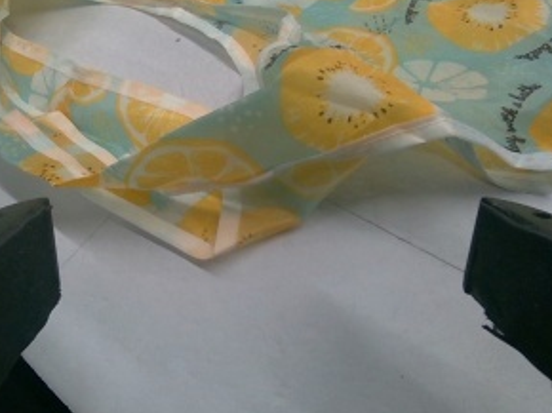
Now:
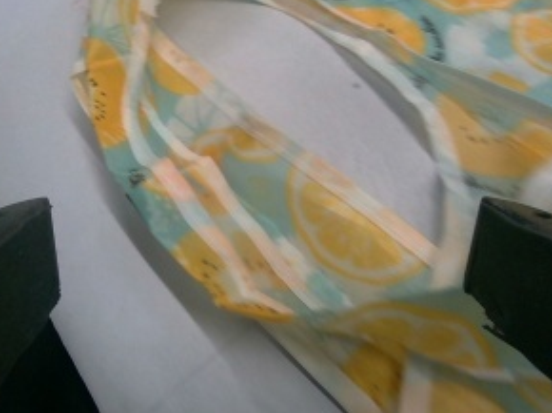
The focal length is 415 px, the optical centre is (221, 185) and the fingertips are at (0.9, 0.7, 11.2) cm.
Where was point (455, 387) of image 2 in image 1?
[258, 210]
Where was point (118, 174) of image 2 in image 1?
out of view
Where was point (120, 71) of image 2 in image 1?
out of view
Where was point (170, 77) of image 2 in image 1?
[21, 62]
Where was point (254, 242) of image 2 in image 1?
[98, 158]
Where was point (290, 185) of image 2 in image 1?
[119, 110]
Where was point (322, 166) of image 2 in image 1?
[138, 86]
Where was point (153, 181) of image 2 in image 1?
[2, 124]
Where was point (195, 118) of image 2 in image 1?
[45, 87]
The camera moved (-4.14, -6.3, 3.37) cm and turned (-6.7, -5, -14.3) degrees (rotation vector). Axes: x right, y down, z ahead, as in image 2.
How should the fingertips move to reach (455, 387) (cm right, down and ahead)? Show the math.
Match in image 1: (258, 210)
Lens distortion: small
With the camera's turn undone = (258, 210) rotated by (6.7, 5, 14.3) degrees = (293, 175)
Shift in y = 175 - 387 = -212 px
Pixels from centre = 175 - 185 = -10 px
Depth = (focal length * move down - pixels from centre * move ahead) / shift = (415 * (-6.3) - (-10) * 3.37) / (-212) = (-2614.5 - (-33.7)) / (-212) = -2580.8 / (-212) = 12.2 cm
Right of the camera = (x - centre x) * depth / focal length = (455 - 221) * 12.2 / 415 = 6.9 cm
Down from the camera = (y - centre y) * depth / focal length = (387 - 185) * 12.2 / 415 = 5.9 cm
From the fingertips = (right, down, depth) - fingertips = (6.9, 5.9, 12.2) - (0.9, 0.7, 11.2) = (6.0, 5.2, 1.0) cm
Between the fingers? no
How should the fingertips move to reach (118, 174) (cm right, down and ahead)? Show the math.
Match in image 1: out of view, so can't triangulate
Depth: about 14.4 cm
Right of the camera = (x - centre x) * depth / focal length = (118 - 221) * 14.4 / 415 = -3.6 cm
Down from the camera = (y - centre y) * depth / focal length = (174 - 185) * 14.4 / 415 = -0.4 cm
From the fingertips = (right, down, depth) - fingertips = (-3.6, -0.4, 14.4) - (0.9, 0.7, 11.2) = (-4.5, -1.1, 3.2) cm
Between the fingers? no
